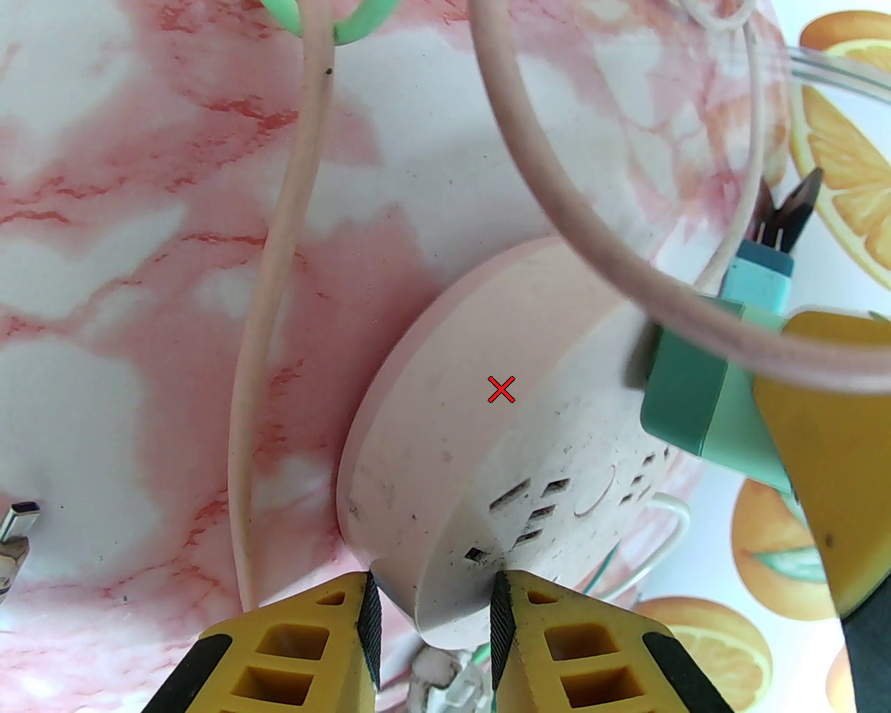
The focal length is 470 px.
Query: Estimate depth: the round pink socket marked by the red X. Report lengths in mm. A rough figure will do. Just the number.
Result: 67
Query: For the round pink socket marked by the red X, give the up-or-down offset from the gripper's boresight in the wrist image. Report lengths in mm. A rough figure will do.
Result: 48 up
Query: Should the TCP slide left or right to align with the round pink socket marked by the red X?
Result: right
